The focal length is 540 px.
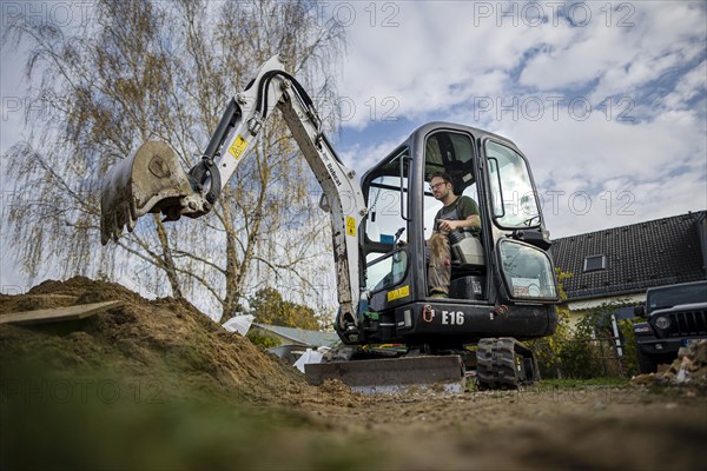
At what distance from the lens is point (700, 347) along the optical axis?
301 centimetres

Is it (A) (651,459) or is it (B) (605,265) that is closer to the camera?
(A) (651,459)

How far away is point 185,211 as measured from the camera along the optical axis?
4.53 meters

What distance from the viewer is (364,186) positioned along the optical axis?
6.82m

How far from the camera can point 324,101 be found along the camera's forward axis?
11094 mm

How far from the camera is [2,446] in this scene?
0.87 metres

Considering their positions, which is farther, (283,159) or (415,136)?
(283,159)

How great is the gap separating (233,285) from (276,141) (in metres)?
2.93

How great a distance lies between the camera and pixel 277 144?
34.7 feet

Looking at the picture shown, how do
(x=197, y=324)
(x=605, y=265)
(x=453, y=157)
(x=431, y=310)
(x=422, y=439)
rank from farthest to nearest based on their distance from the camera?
(x=605, y=265)
(x=453, y=157)
(x=431, y=310)
(x=197, y=324)
(x=422, y=439)

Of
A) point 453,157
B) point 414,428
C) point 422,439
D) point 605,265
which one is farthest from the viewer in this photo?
point 605,265

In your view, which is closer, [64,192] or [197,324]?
[197,324]

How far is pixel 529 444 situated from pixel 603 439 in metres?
0.13

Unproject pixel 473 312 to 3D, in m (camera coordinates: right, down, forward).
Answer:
(1.14, 0.73, 5.09)

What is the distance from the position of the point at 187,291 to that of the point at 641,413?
8.90 meters

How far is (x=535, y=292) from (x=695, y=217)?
19.3 meters

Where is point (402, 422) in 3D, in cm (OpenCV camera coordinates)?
(19, 72, 207)

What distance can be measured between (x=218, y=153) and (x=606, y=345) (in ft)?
34.6

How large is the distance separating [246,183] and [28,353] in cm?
808

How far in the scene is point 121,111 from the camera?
9.77m

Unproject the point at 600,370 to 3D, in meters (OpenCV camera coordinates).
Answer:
(5.47, 2.99, 11.86)

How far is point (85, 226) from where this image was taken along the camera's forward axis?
8992 mm

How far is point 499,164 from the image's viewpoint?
5.75 metres
